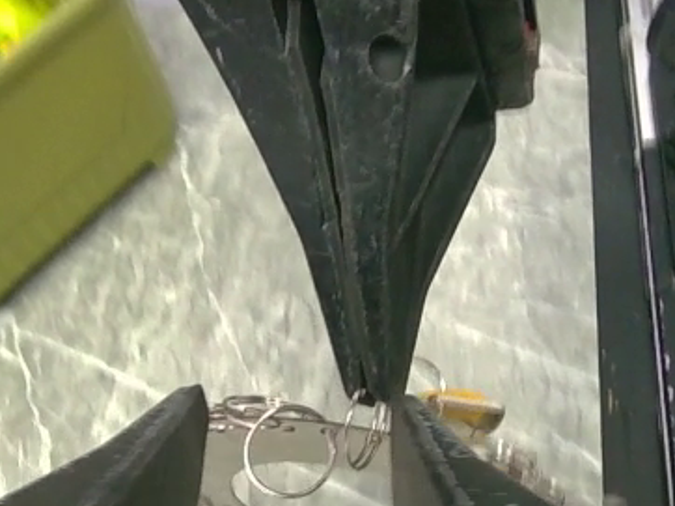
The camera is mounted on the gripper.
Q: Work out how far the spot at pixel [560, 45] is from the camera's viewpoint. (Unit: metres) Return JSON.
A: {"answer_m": 0.603}
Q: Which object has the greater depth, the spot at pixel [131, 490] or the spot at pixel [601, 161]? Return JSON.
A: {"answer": "spot at pixel [601, 161]"}
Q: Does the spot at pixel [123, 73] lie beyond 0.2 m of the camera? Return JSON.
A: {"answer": true}
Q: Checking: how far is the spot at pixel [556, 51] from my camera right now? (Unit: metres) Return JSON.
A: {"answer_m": 0.600}
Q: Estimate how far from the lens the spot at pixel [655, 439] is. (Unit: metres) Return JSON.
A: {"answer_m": 0.403}
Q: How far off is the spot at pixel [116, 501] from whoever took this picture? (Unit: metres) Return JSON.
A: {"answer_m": 0.087}
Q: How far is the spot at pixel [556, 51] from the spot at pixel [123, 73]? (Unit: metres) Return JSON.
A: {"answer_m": 0.336}
